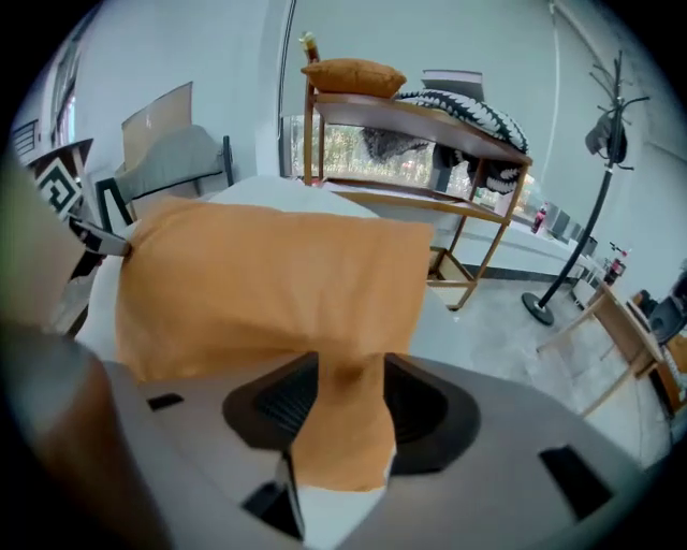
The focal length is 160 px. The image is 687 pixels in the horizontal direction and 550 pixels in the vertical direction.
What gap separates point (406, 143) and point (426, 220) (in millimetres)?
408

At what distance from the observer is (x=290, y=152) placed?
74.8 centimetres

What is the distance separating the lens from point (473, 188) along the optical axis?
0.565 metres

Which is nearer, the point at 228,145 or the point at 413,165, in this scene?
the point at 228,145

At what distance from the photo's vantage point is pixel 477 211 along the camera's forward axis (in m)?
0.402

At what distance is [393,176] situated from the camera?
83.8cm

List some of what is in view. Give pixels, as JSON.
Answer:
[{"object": "wooden rack", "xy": [429, 130]}, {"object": "coat stand", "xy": [611, 168]}]

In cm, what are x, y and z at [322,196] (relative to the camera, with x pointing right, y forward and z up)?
(-5.5, 32.2, 16.9)

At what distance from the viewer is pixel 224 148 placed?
39.9 cm

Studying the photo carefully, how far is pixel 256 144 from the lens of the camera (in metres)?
0.489

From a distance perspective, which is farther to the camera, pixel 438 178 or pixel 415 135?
pixel 438 178

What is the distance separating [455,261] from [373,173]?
666mm

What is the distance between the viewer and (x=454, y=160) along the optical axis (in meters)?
0.543

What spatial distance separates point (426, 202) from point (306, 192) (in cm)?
31.0

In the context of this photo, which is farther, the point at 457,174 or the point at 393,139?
the point at 457,174

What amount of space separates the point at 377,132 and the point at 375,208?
340 millimetres

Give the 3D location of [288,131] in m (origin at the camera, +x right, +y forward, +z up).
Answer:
(-0.319, 0.665, 0.766)

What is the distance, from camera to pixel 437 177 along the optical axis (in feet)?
2.557
